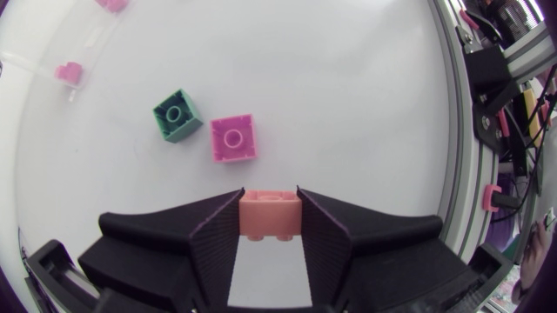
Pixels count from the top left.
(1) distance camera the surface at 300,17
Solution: 17.9 cm
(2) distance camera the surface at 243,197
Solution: 9.6 cm
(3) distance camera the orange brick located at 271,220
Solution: 9.0 cm
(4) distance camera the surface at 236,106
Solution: 16.4 cm
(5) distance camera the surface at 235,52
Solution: 17.3 cm
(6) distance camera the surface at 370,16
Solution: 18.0 cm
